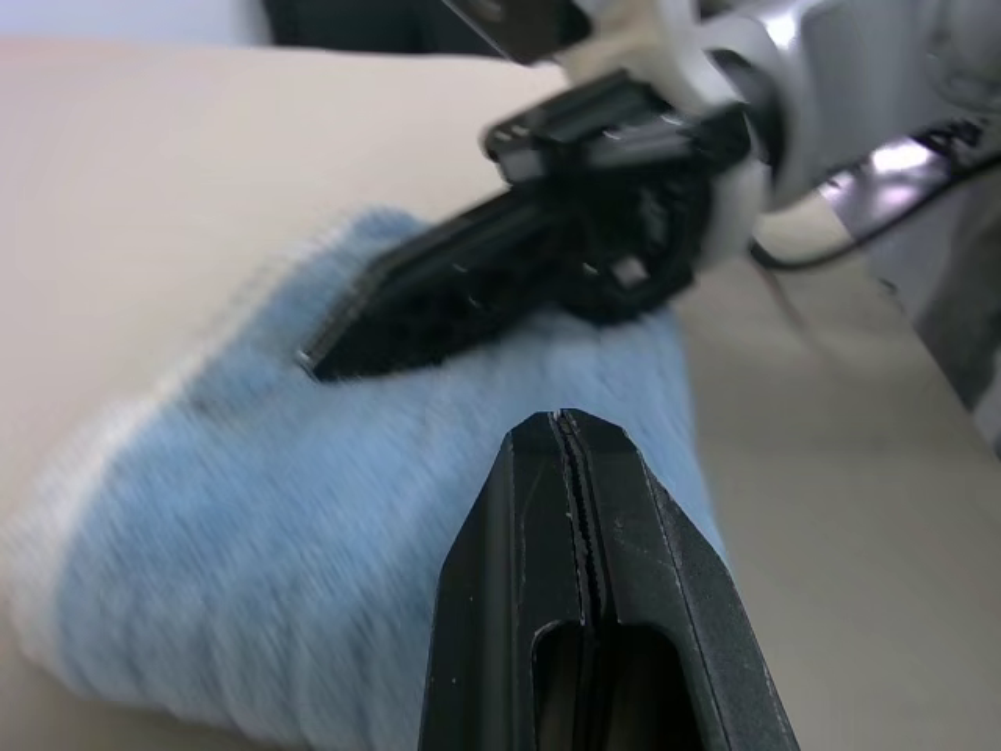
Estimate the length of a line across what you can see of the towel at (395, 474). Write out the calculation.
True size: about 13.6 cm
Edges: (66, 684), (648, 314)
Apparent size = sqrt((648 - 66)^2 + (684 - 314)^2) = 690 px
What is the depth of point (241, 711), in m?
0.090
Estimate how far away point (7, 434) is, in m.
0.162
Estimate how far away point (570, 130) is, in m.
0.130
